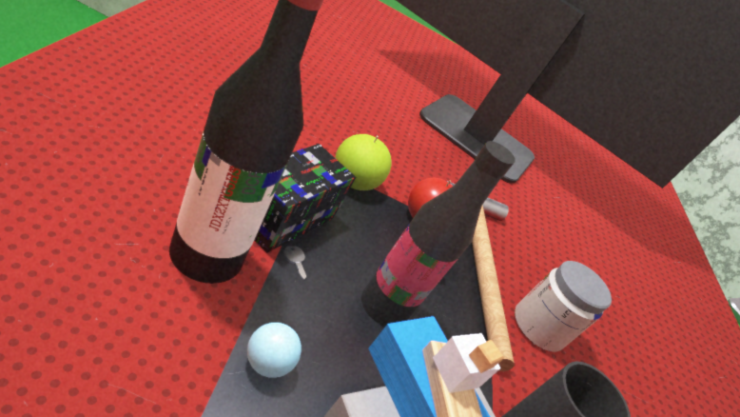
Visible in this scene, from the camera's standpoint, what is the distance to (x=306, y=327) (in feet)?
1.75

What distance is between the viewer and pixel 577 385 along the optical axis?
0.52 meters

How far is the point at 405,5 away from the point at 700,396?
79.4 cm

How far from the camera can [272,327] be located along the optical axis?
46.1 centimetres

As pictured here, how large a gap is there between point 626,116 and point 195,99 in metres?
0.68

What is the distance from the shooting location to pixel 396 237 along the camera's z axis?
2.293ft

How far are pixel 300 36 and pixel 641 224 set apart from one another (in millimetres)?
927

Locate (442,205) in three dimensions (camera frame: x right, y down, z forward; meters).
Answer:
(0.068, -0.003, 0.495)

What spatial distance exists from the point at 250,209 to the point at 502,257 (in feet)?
1.43

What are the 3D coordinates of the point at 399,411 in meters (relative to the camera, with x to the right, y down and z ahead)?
(0.026, 0.174, 0.450)

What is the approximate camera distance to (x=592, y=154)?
1232 millimetres

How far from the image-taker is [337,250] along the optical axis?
632 millimetres

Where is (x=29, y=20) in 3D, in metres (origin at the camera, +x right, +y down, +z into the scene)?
(-1.270, -0.701, 1.963)

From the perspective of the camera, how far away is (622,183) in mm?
1187

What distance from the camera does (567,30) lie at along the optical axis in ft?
2.80

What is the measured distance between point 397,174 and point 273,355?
1.387 feet

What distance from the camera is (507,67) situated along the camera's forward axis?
920 mm
